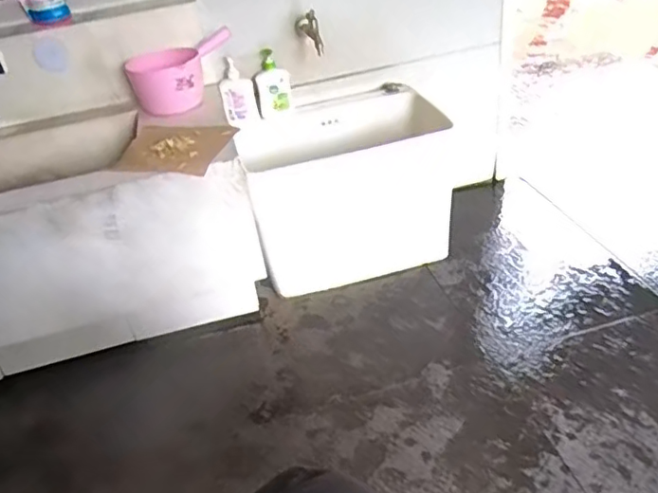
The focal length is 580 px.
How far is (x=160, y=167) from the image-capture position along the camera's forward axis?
1137mm

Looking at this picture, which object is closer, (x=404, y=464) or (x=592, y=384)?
(x=404, y=464)

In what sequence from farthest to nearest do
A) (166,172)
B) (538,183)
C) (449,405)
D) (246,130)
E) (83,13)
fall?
1. (538,183)
2. (246,130)
3. (83,13)
4. (449,405)
5. (166,172)

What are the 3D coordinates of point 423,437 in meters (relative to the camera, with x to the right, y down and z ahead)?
(0.202, 0.409, 1.244)

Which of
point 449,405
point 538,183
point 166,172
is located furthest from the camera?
point 538,183

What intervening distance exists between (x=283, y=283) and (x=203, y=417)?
0.45 metres

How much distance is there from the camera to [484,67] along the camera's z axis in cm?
184.1

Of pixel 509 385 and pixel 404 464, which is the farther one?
pixel 509 385

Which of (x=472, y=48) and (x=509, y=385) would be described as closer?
(x=509, y=385)

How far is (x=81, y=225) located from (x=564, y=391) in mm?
1086

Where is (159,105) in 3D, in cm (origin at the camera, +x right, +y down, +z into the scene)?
(-38.9, -32.4, 133.5)

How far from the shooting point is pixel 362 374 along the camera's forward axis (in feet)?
4.67

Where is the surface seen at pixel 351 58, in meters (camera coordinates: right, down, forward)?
(0.066, -0.560, 1.728)

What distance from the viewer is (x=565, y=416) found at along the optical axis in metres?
1.25

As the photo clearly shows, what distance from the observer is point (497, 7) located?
1777mm

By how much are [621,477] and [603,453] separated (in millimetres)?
53

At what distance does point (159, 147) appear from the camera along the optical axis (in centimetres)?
119.6

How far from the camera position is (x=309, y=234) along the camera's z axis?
1.64 metres

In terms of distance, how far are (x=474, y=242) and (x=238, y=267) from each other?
808 millimetres

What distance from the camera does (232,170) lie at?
1148mm

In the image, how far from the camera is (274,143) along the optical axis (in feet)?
5.65

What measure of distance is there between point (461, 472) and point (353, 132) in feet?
3.34

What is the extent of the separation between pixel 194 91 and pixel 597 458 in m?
1.19
